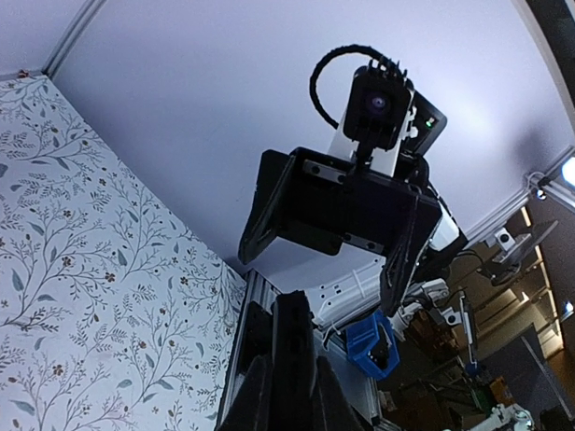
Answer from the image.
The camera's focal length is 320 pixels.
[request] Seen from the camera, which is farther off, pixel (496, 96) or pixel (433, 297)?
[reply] Looks like pixel (433, 297).
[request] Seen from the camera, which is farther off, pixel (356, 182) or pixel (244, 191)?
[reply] Looks like pixel (244, 191).
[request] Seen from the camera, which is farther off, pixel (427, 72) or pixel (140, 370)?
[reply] Looks like pixel (427, 72).
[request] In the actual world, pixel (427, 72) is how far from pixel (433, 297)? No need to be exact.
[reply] Roughly 0.60 metres in a straight line.
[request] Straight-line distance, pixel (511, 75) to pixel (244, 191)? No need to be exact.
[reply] approx 0.69 metres
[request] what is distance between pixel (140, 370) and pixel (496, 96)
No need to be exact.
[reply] Just about 0.87 metres.
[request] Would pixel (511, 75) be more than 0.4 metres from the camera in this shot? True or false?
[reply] True
